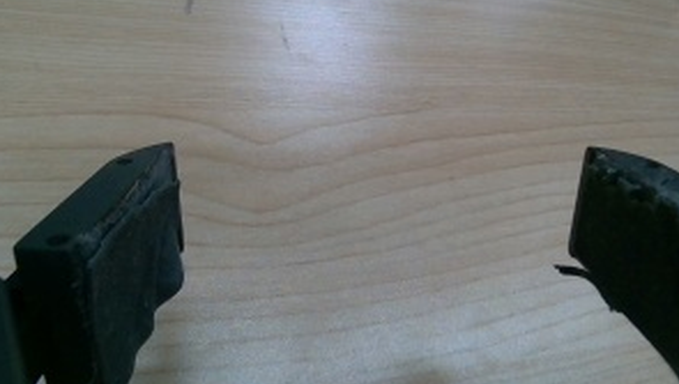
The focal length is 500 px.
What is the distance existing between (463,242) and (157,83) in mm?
105

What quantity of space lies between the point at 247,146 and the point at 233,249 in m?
0.035

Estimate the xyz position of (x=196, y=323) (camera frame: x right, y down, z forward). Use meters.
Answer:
(-0.032, 0.029, 0.113)

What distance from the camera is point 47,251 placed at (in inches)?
2.36

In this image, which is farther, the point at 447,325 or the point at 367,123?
the point at 367,123

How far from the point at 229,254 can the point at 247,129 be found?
0.141ft

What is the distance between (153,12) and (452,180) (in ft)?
0.394

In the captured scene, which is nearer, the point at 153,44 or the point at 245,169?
the point at 245,169

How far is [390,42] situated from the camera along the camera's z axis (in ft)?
0.637

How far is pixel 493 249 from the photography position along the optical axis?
0.472 feet

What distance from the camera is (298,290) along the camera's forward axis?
0.403ft

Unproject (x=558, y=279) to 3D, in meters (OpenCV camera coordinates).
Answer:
(0.061, 0.024, 0.142)

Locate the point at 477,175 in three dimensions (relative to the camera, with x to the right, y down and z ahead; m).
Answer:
(0.044, -0.005, 0.160)

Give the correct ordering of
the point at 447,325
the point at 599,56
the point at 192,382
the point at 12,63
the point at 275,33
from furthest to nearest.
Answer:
the point at 599,56 > the point at 275,33 > the point at 12,63 > the point at 447,325 > the point at 192,382

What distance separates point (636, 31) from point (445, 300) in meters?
0.198

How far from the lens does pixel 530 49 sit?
0.700 feet

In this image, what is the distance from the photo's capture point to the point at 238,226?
0.130 metres

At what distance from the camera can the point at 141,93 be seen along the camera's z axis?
5.91 inches

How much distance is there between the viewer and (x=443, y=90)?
0.183 metres

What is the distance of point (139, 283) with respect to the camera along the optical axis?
0.077 m

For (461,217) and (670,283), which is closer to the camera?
(670,283)

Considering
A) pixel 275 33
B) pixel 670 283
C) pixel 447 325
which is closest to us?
pixel 670 283
